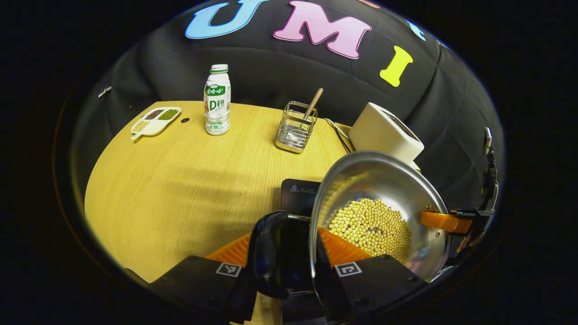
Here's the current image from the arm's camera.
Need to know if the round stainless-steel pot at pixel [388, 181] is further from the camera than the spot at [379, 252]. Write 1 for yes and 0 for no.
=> 1
